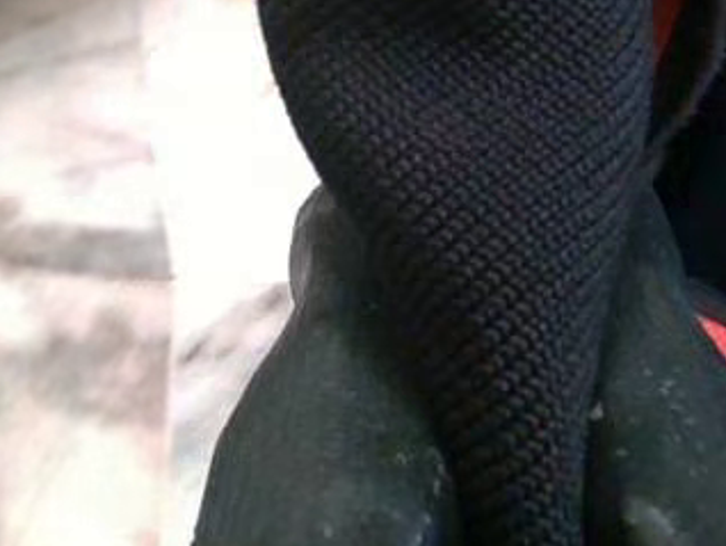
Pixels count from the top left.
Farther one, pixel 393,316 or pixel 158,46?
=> pixel 158,46
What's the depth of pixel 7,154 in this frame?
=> 1046 millimeters
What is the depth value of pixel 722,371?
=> 63 millimeters
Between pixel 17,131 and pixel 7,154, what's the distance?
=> 32 millimeters
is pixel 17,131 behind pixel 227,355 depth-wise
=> yep
